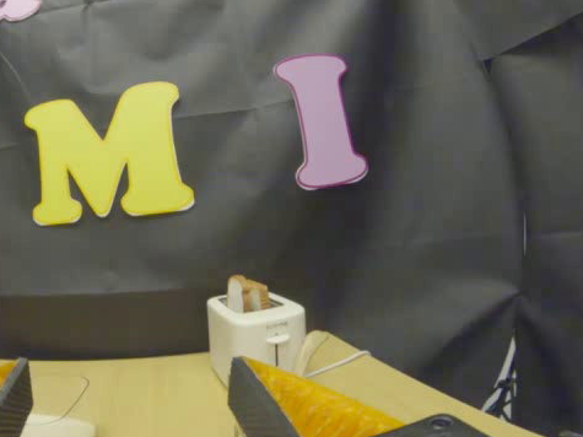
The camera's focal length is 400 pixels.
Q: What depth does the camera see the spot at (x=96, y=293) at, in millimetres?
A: 736 millimetres.
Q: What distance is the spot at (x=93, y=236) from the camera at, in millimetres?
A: 748 millimetres.
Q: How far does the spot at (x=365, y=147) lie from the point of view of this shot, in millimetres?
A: 835 millimetres.
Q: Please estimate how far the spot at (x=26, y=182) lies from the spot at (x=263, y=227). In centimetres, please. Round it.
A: 53 centimetres.
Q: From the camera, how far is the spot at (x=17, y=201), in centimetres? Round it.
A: 72 centimetres.
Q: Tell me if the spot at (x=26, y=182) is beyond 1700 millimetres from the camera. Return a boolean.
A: False
